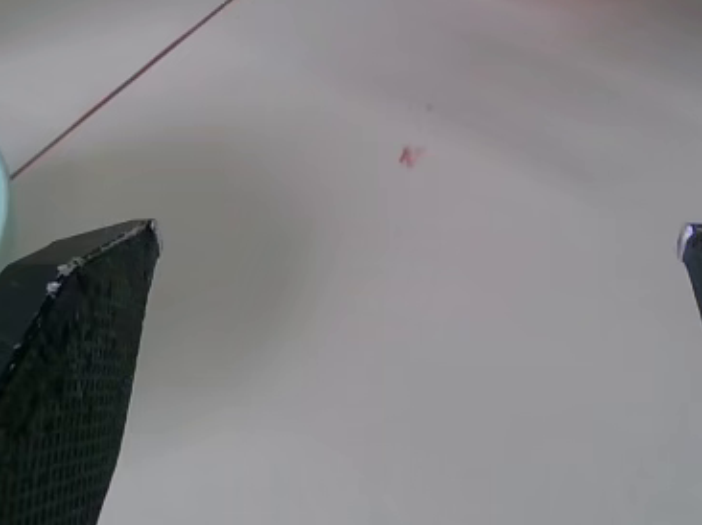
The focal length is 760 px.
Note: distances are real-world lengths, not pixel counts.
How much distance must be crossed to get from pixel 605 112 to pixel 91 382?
0.989 ft

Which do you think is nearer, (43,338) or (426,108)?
(43,338)

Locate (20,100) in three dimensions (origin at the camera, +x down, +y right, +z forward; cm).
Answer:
(-7.0, -14.2, 31.8)

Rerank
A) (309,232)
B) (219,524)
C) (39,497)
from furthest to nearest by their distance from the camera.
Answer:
1. (309,232)
2. (219,524)
3. (39,497)

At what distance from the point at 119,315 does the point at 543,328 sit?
204 mm

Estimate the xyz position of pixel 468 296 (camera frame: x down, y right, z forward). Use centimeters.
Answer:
(1.2, 4.2, 27.4)

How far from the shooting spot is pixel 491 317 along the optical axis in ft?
0.885

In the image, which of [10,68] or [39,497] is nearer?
[39,497]

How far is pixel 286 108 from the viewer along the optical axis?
326 mm

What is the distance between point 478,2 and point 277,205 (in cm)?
16.6

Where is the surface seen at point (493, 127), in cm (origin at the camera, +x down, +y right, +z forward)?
(-5.9, 6.2, 32.5)

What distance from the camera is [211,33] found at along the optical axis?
352 mm

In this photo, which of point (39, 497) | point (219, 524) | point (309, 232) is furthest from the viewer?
point (309, 232)

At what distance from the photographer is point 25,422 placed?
0.066m

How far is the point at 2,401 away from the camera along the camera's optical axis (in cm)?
6.3

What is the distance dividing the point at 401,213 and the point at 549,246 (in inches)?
2.26

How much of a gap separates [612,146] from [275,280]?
15.8cm

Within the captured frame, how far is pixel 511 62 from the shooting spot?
351 mm

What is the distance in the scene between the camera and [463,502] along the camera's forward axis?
0.232m

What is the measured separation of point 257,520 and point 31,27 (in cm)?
25.4

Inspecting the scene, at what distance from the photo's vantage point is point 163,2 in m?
0.363

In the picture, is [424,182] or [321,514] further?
[424,182]

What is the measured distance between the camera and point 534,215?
0.297 meters
